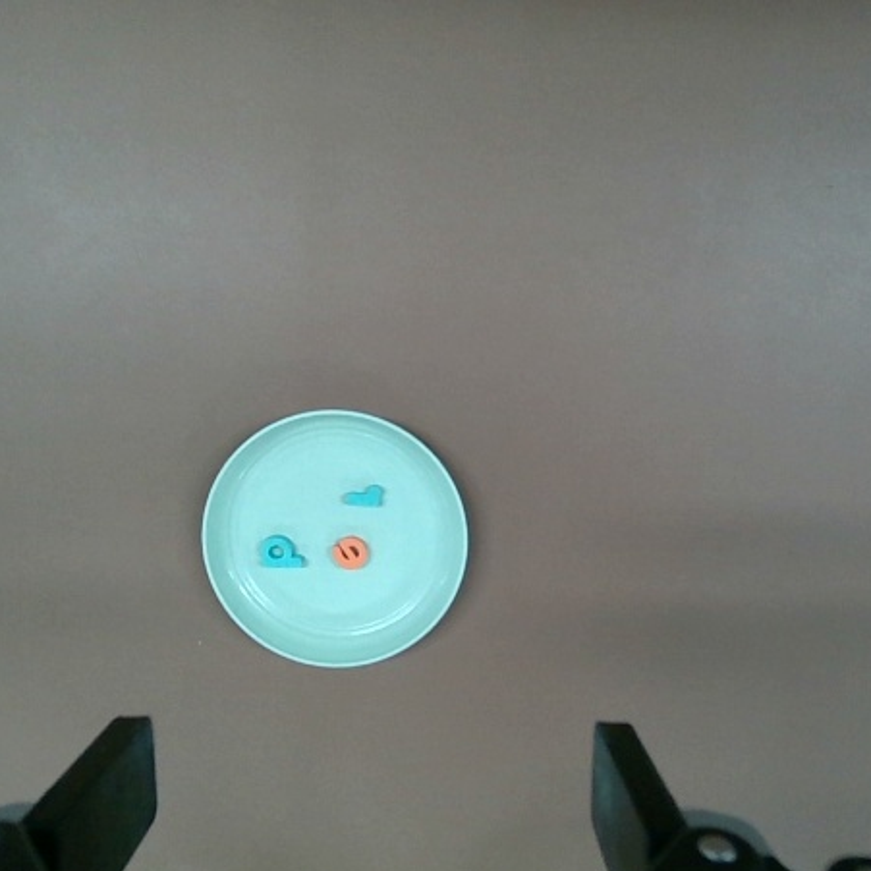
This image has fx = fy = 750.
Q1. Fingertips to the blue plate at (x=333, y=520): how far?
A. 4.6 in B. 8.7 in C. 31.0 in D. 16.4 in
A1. D

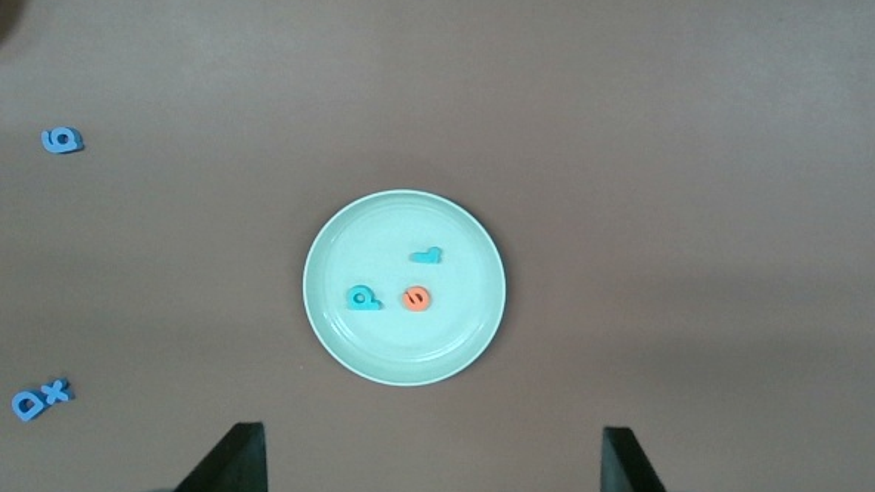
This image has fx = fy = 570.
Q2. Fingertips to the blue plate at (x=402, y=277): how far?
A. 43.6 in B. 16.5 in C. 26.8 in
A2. B

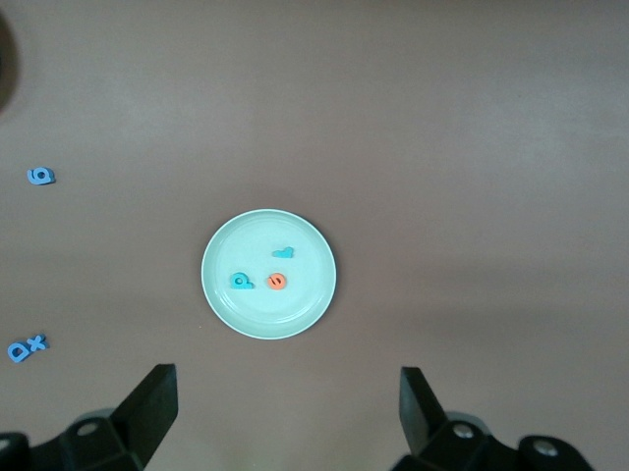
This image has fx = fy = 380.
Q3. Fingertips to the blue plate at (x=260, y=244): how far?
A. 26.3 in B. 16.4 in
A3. B

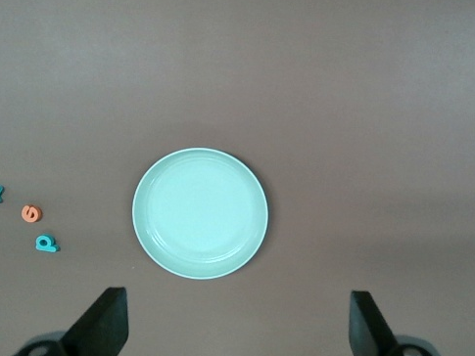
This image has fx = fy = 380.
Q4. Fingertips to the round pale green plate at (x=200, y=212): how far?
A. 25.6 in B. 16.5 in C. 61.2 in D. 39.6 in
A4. B

